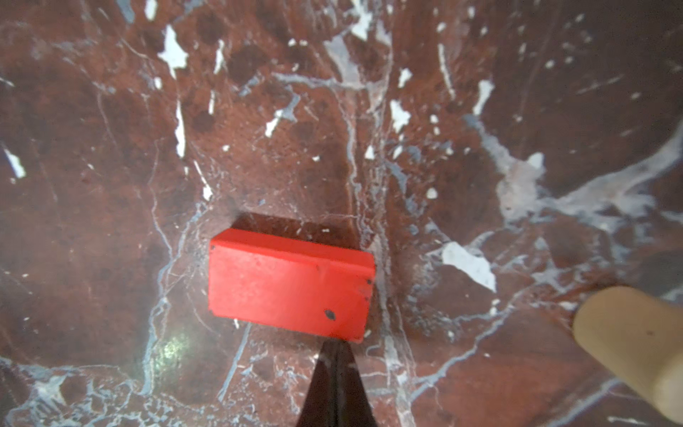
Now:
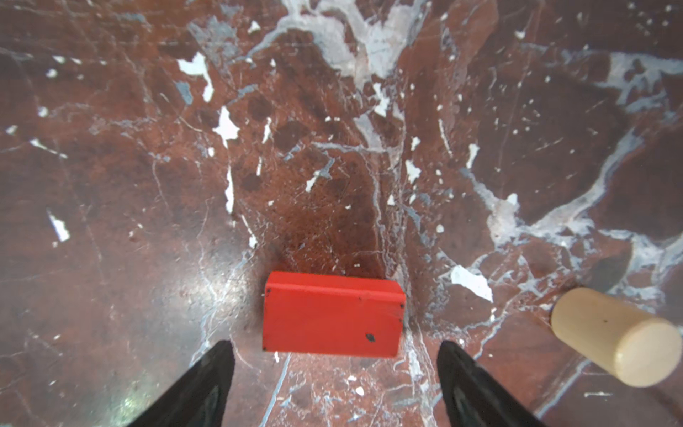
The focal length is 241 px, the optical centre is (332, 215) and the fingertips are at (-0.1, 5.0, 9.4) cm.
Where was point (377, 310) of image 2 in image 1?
[338, 284]
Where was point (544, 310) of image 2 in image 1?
[565, 309]
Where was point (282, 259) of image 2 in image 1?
[240, 216]
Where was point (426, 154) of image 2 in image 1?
[418, 93]
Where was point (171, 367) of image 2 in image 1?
[131, 318]
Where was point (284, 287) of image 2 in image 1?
[230, 245]
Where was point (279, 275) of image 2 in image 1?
[231, 233]
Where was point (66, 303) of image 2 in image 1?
[29, 242]
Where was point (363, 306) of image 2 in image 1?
[321, 277]
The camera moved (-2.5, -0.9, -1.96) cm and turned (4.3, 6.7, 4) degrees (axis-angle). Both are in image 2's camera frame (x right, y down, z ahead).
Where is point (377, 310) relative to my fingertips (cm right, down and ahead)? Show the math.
In image 1: (338, 284)
Lens distortion: small
Corrected for the turn = (338, 284) rotated by (-4.3, -6.7, -4) degrees = (315, 305)
Disparity in x = 315 − 377 = -62 px
Pixels from centre = 315 − 332 = -17 px
Depth = (focal length × move right − pixels from centre × move ahead) ÷ disparity = (241 × (-2.5) − (-17) × (-1.96)) ÷ (-62) = (-602.5 − 33.32) ÷ (-62) = -635.82 ÷ (-62) = 10.3 cm
Right of the camera ≈ 1.9 cm
Down from the camera ≈ 3.8 cm
Offset = (right, down, depth) − fingertips = (1.9, 3.8, 10.3) − (-0.1, 5.0, 9.4) = (2.0, -1.2, 0.9) cm
Between the fingers? maybe
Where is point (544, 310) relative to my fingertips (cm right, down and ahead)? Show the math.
In image 1: (565, 309)
Lens distortion: small
Corrected for the turn = (565, 309) rotated by (-4.3, -6.7, -4) degrees = (527, 305)
Disparity in x = 527 − 544 = -17 px
Pixels from centre = 527 − 332 = 195 px
Depth = (focal length × move right − pixels from centre × move ahead) ÷ disparity = (241 × (-2.5) − 195 × (-1.96)) ÷ (-17) = (-602.5 − (-382.2)) ÷ (-17) = -220.3 ÷ (-17) = 13.0 cm
Right of the camera ≈ 11.5 cm
Down from the camera ≈ 4.8 cm
Offset = (right, down, depth) − fingertips = (11.5, 4.8, 13.0) − (-0.1, 5.0, 9.4) = (11.6, -0.2, 3.6) cm
Between the fingers? no
